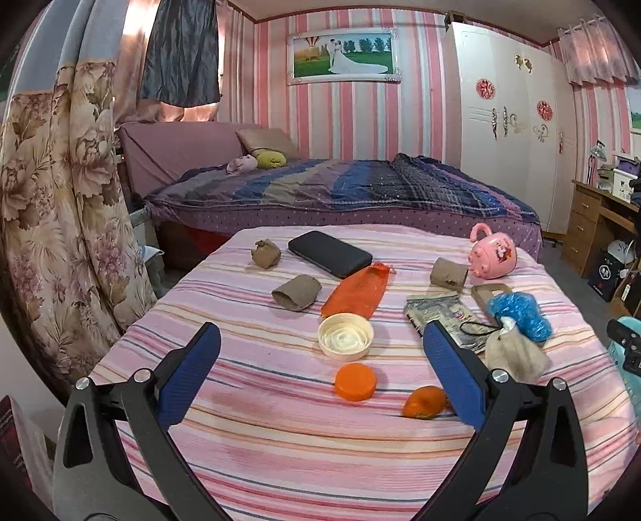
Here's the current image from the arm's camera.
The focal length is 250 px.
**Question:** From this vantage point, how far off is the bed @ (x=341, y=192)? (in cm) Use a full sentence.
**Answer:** Looking through the camera, the bed @ (x=341, y=192) is about 101.1 cm away.

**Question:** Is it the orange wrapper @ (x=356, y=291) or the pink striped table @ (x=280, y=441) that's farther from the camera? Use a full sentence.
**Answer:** From the camera's viewpoint, the farther of the orange wrapper @ (x=356, y=291) and the pink striped table @ (x=280, y=441) is the orange wrapper.

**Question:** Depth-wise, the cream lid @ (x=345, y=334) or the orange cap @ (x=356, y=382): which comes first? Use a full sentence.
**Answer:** Between the cream lid @ (x=345, y=334) and the orange cap @ (x=356, y=382), the lens is nearest to the orange cap.

